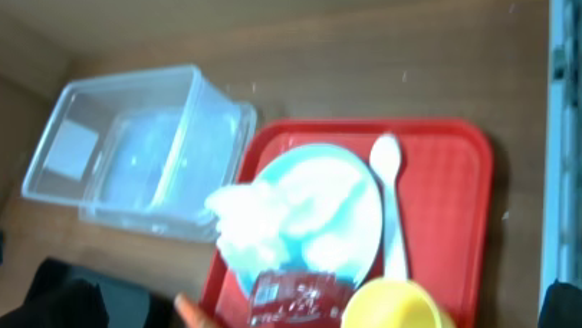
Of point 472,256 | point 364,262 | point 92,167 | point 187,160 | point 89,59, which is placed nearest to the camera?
point 472,256

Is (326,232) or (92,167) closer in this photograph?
(326,232)

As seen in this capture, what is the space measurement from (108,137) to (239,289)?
1.312 ft

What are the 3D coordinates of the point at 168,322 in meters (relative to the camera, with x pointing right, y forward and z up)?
(-0.142, 0.571, -0.186)

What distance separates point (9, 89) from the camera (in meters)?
0.927

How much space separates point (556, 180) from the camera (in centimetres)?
29.1

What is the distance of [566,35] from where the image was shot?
33.2 centimetres

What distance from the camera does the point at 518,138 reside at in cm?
41.6

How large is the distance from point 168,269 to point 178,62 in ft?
1.126

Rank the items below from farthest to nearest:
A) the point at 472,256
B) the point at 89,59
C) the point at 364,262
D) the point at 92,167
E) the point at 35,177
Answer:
the point at 89,59 → the point at 92,167 → the point at 35,177 → the point at 364,262 → the point at 472,256

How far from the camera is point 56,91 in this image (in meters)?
0.992

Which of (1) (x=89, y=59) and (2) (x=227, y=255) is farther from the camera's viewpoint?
(1) (x=89, y=59)

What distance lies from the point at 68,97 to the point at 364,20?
0.470 m

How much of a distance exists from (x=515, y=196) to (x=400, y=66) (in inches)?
7.76

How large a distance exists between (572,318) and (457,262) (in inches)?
13.48

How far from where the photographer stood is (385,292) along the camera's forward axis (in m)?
0.369

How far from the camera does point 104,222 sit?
0.719 m

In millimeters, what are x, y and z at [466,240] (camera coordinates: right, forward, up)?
(155, 408, -68)

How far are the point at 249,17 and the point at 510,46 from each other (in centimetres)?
37.3

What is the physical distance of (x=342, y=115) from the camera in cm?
54.0

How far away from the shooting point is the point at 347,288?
1.440ft

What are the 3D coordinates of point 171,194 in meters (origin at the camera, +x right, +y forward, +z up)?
(-0.133, 0.539, -0.034)

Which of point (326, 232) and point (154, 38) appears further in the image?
point (154, 38)
